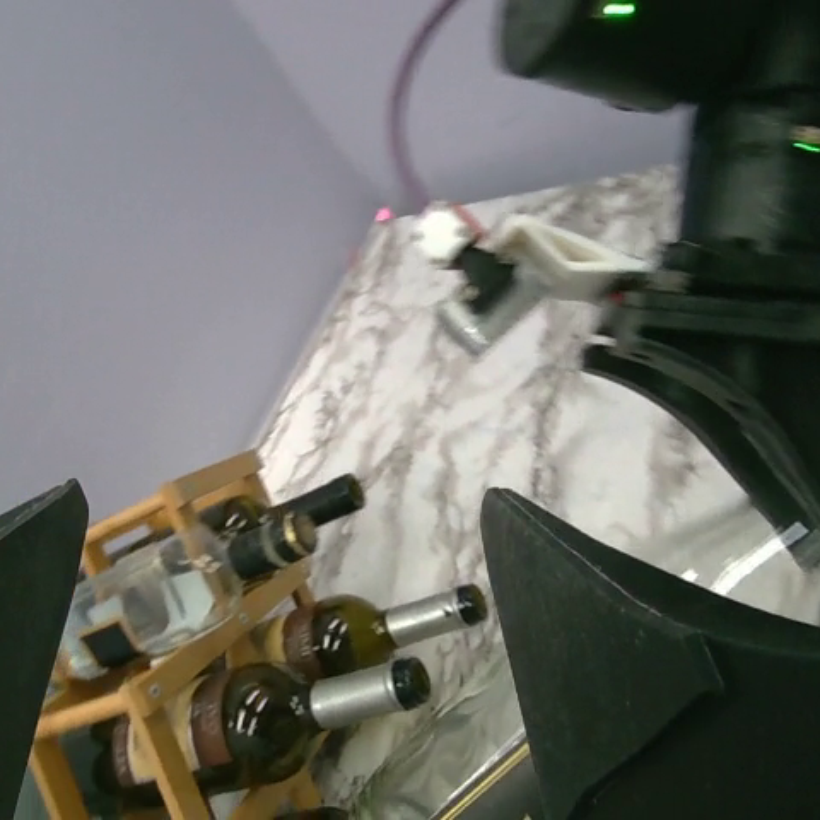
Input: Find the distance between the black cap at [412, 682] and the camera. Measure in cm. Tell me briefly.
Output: That's 37.7 cm.
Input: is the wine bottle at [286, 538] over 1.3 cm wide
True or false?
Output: true
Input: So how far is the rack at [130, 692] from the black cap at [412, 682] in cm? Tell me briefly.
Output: The distance is about 16.4 cm.
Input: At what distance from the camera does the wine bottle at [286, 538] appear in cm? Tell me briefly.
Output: Looks like 39.8 cm.
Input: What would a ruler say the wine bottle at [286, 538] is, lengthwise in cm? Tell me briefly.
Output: Looks like 5.8 cm.
